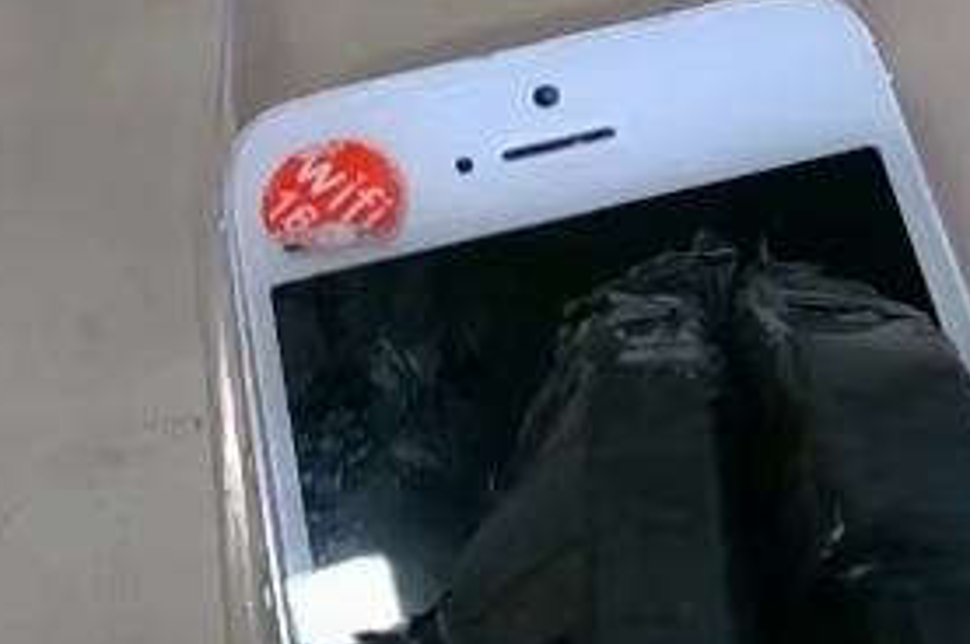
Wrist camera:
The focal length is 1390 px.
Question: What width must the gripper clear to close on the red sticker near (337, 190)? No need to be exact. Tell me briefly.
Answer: 1 cm wide.

